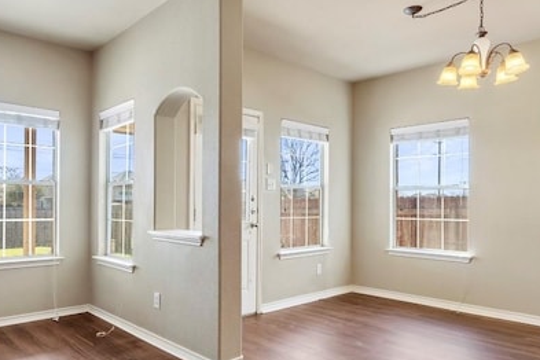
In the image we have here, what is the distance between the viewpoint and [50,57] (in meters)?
4.09

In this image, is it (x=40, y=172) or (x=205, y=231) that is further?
(x=40, y=172)

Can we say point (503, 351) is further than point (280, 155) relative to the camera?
No

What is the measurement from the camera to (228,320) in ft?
9.32

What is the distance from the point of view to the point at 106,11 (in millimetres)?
3498

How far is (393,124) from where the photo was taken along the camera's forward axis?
5522 millimetres

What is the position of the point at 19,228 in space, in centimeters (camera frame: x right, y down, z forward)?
(-257, 50, 387)

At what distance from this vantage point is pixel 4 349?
301 centimetres

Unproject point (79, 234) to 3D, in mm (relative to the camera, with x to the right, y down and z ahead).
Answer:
(-2110, 599, 4225)

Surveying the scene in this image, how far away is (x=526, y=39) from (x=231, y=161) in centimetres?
350

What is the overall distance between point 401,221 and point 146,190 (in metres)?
3.43

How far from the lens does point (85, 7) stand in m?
3.40

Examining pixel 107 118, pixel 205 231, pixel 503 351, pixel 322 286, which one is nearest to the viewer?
pixel 205 231

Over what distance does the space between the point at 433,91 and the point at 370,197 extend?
1507 millimetres

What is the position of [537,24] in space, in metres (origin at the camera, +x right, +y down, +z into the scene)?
(2.44, -1.43, 4.15)

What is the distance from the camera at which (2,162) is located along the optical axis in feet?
12.5

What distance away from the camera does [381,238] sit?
5540 mm

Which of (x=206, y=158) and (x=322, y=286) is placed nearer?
(x=206, y=158)

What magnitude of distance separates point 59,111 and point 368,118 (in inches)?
154

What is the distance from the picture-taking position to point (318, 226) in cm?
541

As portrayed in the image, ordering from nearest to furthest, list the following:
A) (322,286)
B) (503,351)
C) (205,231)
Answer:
(205,231) < (503,351) < (322,286)

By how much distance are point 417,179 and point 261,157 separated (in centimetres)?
211

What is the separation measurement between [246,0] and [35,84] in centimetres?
232
